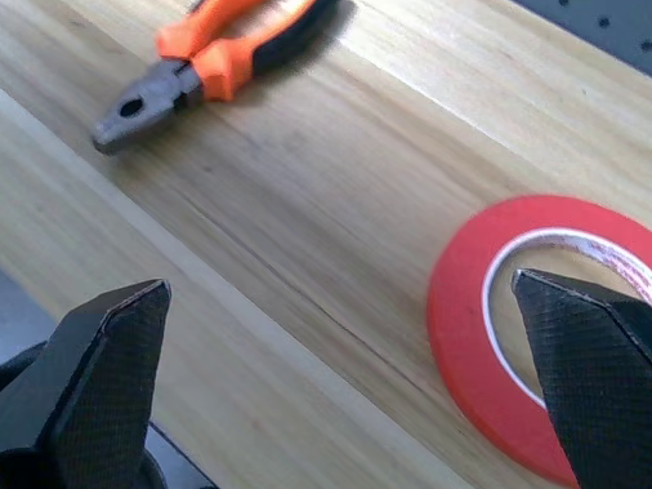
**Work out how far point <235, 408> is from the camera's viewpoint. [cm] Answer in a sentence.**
The distance between the lens and point <235, 408> is 17.0 cm.

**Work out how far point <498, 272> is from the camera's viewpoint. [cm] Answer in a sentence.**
The distance between the lens and point <498, 272> is 20.8 cm.

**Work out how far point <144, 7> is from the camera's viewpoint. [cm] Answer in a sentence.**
The distance between the lens and point <144, 7> is 26.9 cm.

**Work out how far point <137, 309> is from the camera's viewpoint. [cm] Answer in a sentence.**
The distance between the lens and point <137, 309> is 8.3 cm.

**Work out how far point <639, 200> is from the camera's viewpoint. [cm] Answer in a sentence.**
The distance between the lens and point <639, 200> is 23.2 cm.

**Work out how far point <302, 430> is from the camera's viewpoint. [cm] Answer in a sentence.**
The distance between the lens and point <302, 430> is 16.9 cm.

